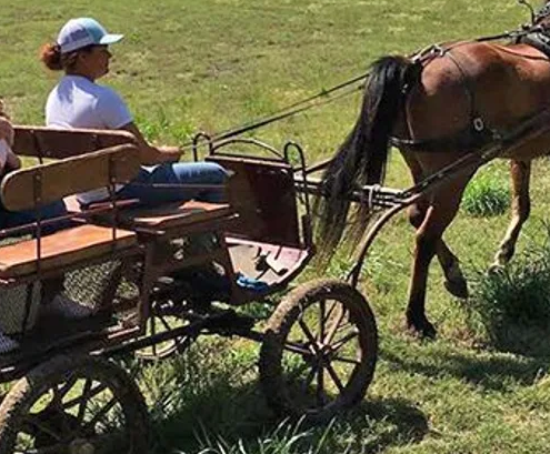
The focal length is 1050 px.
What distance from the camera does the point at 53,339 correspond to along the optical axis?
484cm

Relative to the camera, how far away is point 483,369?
20.8ft

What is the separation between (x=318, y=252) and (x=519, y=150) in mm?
2017

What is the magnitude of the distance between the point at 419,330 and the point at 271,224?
55.7 inches

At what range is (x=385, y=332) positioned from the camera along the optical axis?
7.07 m

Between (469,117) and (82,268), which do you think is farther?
(469,117)

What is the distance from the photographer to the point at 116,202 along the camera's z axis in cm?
493

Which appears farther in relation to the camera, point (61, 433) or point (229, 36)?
point (229, 36)

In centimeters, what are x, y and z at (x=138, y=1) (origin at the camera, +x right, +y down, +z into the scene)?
(-413, -682, 3183)

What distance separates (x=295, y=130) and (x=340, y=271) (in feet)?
19.0

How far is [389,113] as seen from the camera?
683 centimetres

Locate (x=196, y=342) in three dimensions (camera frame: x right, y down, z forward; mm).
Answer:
(-517, 758, 6927)

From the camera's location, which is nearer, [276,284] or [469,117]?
[276,284]

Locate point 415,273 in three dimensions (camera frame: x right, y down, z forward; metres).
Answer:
(0.93, 0.31, 6.95)

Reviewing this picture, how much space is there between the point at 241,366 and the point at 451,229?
342 cm

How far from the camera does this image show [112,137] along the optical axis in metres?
5.04

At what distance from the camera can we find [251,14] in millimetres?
27641

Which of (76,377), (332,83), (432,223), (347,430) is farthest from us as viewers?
(332,83)

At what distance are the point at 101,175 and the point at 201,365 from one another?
6.72 feet

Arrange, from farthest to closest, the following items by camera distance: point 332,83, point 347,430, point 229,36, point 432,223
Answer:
point 229,36
point 332,83
point 432,223
point 347,430

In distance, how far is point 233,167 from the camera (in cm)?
611

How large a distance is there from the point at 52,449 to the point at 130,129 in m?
1.61

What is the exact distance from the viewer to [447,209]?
6982mm
